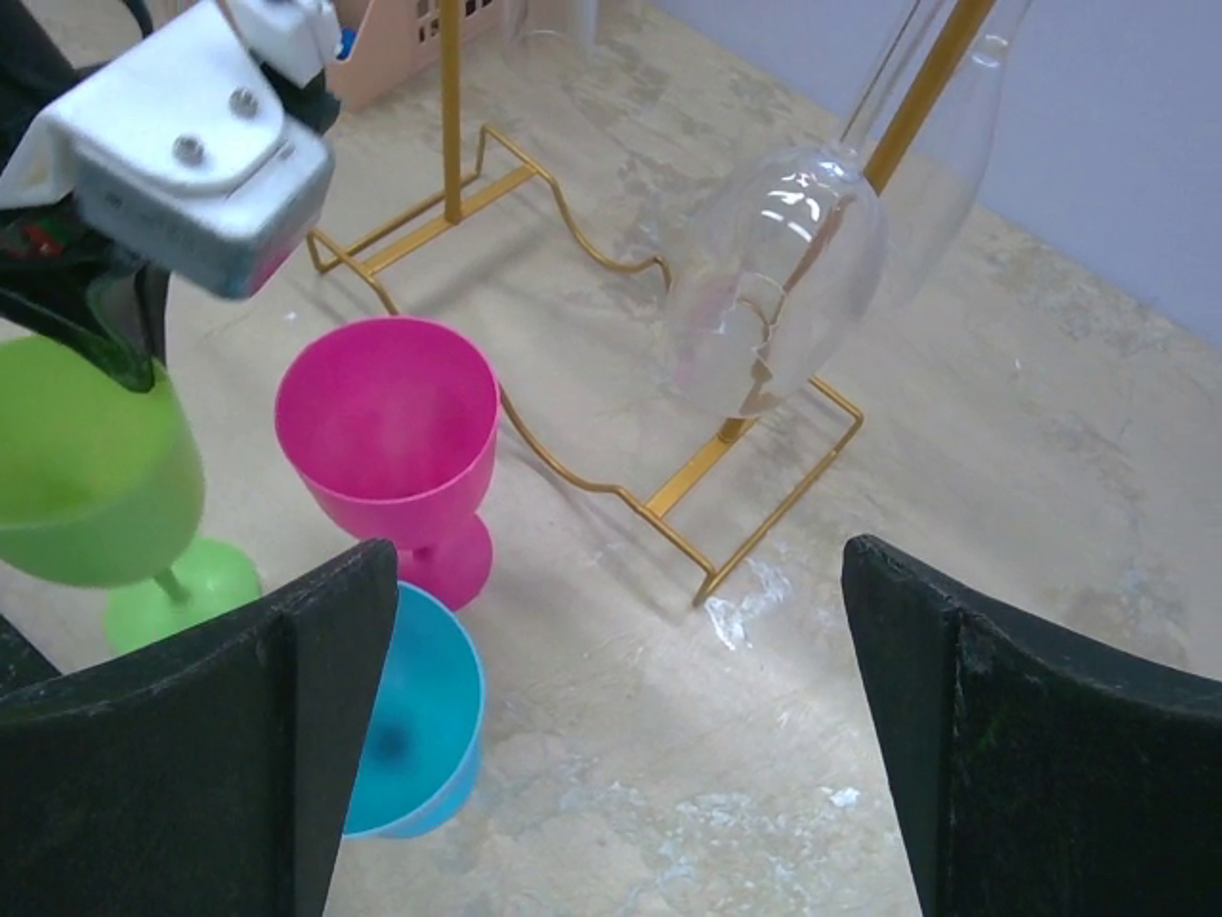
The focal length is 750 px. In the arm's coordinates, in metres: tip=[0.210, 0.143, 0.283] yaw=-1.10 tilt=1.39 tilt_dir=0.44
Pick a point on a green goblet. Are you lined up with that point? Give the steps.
Green goblet: pixel (100, 459)
Where the gripper would land if lowered straight down: (546, 749)
Gap right in the picture ≈ -0.191 m
Gap up in the picture ≈ 0.089 m
Picture right, in the arm's axes = (cos(yaw), sin(yaw)) = (cos(-1.10), sin(-1.10)) = (0.454, -0.891)
Picture up, in the arm's axes = (-sin(yaw), cos(yaw)) = (0.891, 0.454)
Move = gap right * picture right + gap up * picture up = -0.191 * (0.454, -0.891) + 0.089 * (0.891, 0.454) = (-0.007, 0.211) m
Target = tip + move = (0.210, 0.143) + (-0.007, 0.211) = (0.203, 0.354) m
Distance to move = sqrt((-0.007)^2 + 0.211^2) = 0.211 m
Lined up (within 0.02 m)? 0.211 >= 0.02, so no
